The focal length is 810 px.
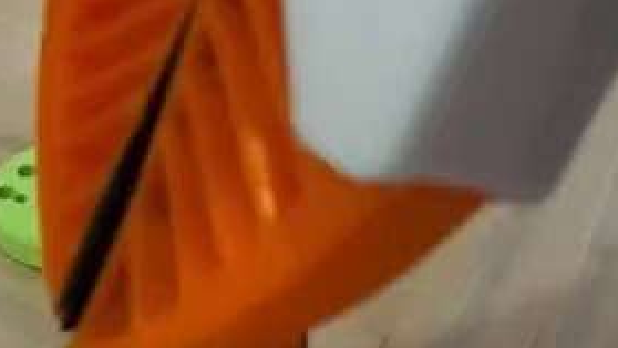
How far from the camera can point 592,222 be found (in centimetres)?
47.7

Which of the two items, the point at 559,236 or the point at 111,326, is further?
the point at 559,236

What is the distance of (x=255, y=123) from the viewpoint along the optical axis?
113 millimetres

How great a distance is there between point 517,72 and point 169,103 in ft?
0.182

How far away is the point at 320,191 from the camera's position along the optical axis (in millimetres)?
104

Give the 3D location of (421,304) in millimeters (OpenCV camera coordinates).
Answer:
(56, 65, 402)

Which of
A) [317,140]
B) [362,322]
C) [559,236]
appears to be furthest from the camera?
[559,236]

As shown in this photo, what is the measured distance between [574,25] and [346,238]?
3.7 centimetres

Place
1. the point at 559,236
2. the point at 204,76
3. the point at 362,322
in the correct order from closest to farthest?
the point at 204,76
the point at 362,322
the point at 559,236

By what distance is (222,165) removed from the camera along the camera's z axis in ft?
0.387

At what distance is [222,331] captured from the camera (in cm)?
11.6

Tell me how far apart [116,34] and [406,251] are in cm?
6.4

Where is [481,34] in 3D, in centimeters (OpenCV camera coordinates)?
(1.8, -1.5, 8.5)

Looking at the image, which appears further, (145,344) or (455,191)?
(145,344)

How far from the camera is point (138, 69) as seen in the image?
0.136 meters

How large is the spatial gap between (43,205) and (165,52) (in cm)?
3.8

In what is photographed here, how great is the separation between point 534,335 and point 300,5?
0.333 meters

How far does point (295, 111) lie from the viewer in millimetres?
99

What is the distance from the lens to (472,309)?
1.331ft

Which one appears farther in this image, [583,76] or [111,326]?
[111,326]

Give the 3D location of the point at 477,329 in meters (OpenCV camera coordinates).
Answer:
(0.082, 0.076, 0.394)

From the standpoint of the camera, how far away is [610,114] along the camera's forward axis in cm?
58.2
